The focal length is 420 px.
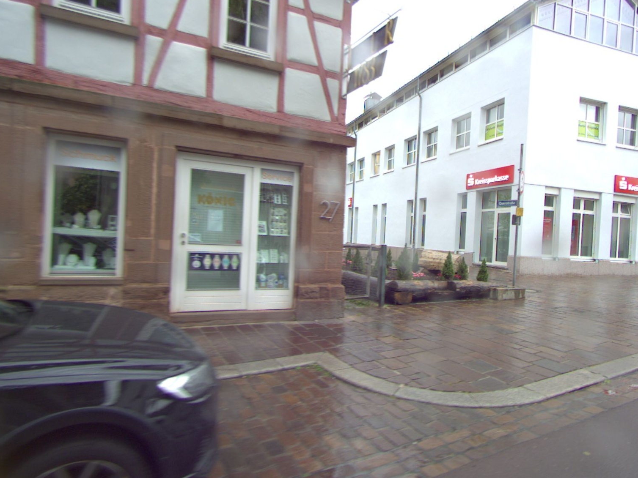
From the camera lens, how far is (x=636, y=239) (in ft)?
55.3

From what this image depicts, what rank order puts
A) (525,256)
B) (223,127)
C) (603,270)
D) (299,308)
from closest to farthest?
(223,127) → (299,308) → (525,256) → (603,270)

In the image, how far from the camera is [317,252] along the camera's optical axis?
6644 mm

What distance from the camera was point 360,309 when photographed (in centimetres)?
730

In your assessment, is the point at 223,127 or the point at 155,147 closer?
the point at 155,147

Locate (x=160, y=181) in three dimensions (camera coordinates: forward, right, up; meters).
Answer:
(5.73, -2.11, 0.74)

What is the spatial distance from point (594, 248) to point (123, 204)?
17.4m

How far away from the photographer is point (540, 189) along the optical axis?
50.0 feet

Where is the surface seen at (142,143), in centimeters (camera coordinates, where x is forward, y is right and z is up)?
(561, -230, 120)

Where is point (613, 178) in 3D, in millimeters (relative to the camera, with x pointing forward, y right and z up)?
(16245, 12012, 2381)

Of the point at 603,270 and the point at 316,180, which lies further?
the point at 603,270

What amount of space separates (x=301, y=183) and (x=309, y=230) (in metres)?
0.72

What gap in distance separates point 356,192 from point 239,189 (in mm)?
24964

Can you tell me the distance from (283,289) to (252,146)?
215 cm

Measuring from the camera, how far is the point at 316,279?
6.68 meters

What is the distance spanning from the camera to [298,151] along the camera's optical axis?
6.52m

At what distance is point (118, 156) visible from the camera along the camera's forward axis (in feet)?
18.5

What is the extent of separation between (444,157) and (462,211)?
2.75 m

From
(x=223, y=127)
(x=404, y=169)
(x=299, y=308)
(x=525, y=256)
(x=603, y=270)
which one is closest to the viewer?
(x=223, y=127)

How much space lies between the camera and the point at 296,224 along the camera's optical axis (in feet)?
21.5

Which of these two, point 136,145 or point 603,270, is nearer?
point 136,145

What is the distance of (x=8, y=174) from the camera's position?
5.07 m

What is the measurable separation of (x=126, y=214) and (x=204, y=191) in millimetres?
1096
